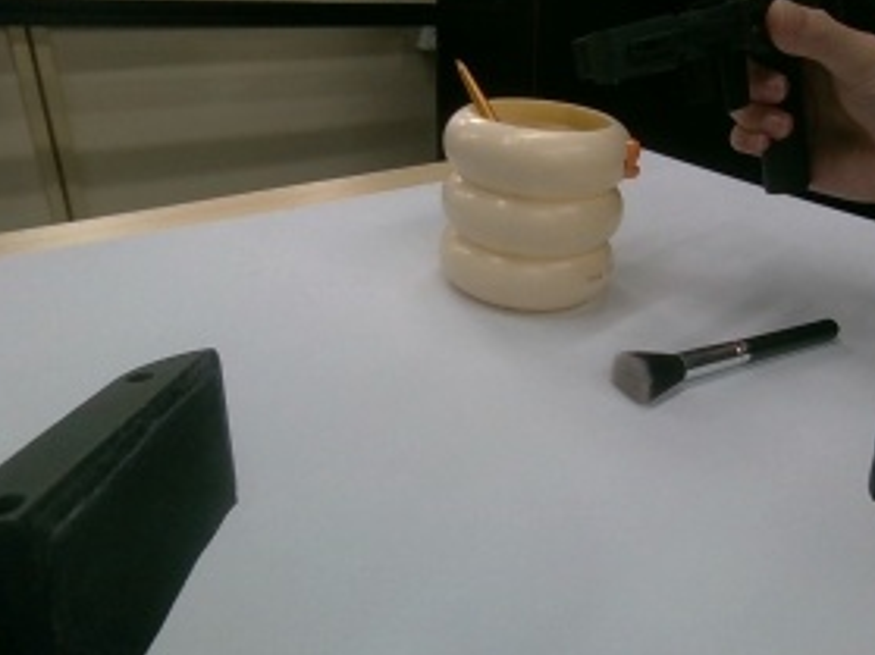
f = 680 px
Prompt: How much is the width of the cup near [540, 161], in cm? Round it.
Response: 10 centimeters

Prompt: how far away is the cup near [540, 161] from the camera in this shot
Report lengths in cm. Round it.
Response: 33 centimeters

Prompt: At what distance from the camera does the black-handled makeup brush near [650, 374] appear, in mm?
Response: 306 millimeters

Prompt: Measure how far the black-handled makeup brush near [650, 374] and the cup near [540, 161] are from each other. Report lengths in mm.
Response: 116 millimeters

